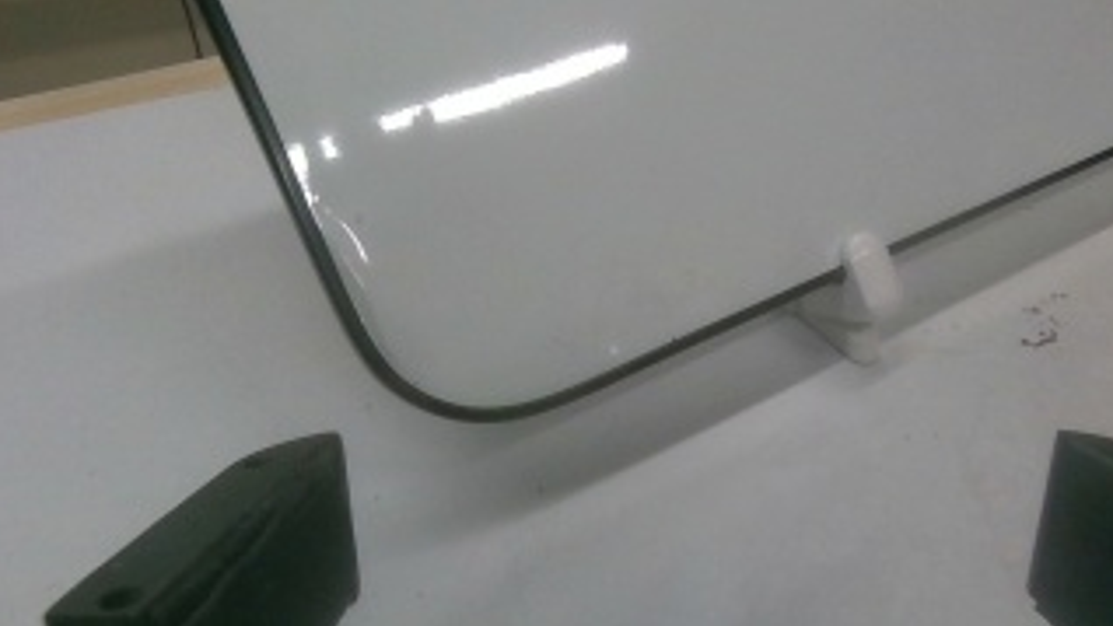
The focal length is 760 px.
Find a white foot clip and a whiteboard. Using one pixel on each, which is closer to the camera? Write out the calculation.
White foot clip: at (845, 309), depth ~ 20.3 cm
Whiteboard: at (582, 169), depth ~ 16.7 cm
Compare the depths: 16.7 < 20.3
Closer: whiteboard
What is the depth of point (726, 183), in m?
0.181
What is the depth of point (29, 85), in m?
1.075
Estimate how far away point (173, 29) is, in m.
1.122
